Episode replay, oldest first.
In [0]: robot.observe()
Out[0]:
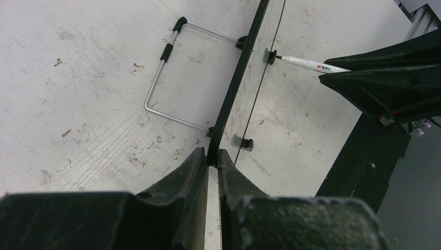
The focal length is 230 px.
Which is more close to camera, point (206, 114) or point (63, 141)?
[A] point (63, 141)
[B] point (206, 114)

[A] point (63, 141)

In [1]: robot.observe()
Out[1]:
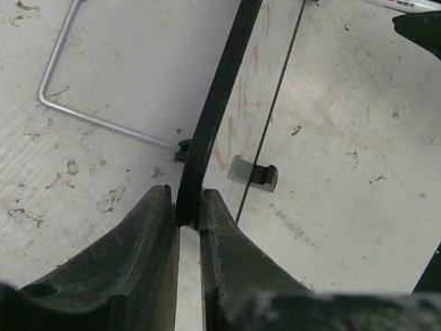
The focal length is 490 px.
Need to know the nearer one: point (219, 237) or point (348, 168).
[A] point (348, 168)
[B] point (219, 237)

[B] point (219, 237)

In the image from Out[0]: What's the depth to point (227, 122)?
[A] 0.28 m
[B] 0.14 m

[B] 0.14 m

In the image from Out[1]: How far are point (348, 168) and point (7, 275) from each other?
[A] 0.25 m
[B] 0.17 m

[A] 0.25 m

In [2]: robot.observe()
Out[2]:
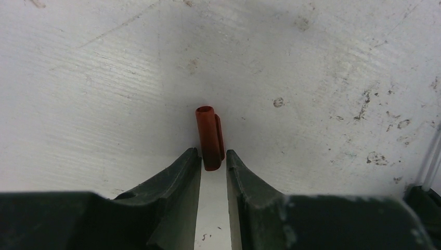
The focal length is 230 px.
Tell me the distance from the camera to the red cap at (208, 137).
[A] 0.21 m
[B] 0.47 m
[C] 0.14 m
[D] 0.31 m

[C] 0.14 m

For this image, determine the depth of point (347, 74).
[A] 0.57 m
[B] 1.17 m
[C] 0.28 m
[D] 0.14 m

[D] 0.14 m

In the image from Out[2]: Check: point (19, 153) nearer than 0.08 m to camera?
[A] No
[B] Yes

[A] No

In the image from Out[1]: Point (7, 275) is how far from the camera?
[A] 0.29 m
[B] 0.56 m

[A] 0.29 m

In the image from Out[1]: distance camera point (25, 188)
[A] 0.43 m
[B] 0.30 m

[B] 0.30 m

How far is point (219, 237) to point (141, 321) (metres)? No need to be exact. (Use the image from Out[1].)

0.03 m

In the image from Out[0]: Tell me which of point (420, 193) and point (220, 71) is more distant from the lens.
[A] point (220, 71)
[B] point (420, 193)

[B] point (420, 193)

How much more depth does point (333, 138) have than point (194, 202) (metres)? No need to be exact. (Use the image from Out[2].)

0.04 m

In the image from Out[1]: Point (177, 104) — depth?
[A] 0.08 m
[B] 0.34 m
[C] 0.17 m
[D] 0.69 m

[B] 0.34 m

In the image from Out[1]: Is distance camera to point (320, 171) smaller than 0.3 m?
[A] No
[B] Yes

[A] No

